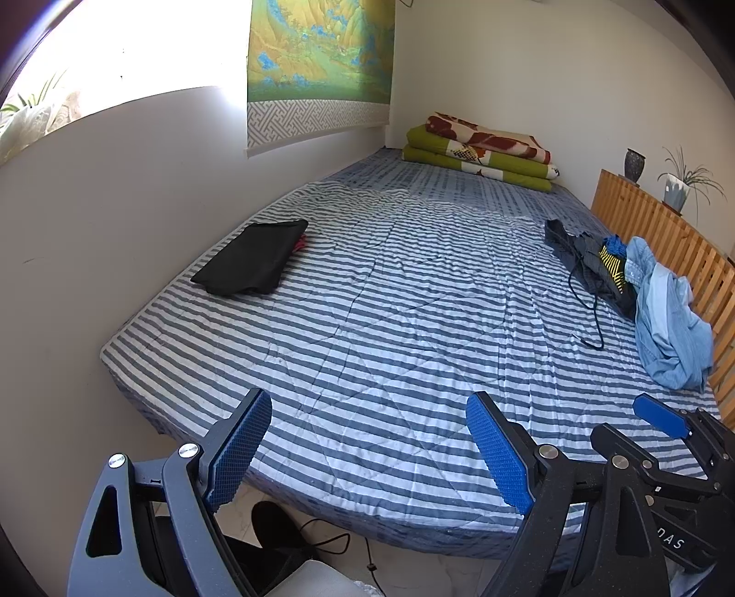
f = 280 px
What's the depth to point x=271, y=248? Answer: 24.4 inches
Could you estimate how far point x=472, y=449 is from the camera? Answer: 11.6 inches
Compare the depth of point x=480, y=106 and point x=417, y=318; which is closer to the camera? Answer: point x=417, y=318
Which sits closer to the camera, point x=213, y=273 or point x=332, y=156, in this frame? Answer: point x=213, y=273
Can you measure point x=472, y=449 to point x=592, y=230? Answer: 47.1 inches
